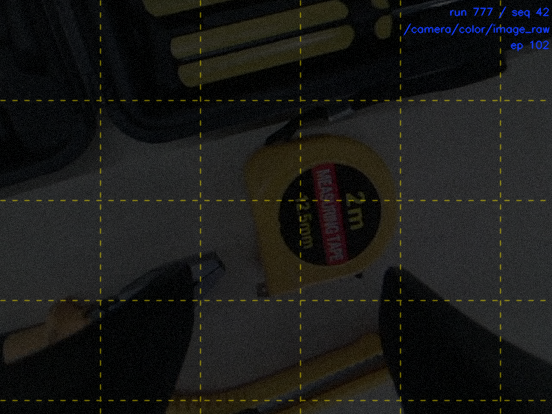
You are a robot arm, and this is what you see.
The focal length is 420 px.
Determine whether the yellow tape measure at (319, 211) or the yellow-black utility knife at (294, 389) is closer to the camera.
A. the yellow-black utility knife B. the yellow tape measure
B
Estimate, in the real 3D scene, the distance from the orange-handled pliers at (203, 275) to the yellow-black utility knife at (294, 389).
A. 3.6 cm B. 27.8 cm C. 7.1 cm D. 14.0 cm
C
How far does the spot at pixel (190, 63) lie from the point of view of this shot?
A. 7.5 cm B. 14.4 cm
B
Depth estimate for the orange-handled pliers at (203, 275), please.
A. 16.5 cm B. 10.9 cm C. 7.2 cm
A
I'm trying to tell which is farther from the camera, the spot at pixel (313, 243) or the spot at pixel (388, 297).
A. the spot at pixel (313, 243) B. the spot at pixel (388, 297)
A
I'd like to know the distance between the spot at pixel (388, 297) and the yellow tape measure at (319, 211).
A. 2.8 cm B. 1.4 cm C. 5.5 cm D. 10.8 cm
C
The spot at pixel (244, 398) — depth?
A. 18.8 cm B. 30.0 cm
A
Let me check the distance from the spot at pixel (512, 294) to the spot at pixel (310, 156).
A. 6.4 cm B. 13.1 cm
B
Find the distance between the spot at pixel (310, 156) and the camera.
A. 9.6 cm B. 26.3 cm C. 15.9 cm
C
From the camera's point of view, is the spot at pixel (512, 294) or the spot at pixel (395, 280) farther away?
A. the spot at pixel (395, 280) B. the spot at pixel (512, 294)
B
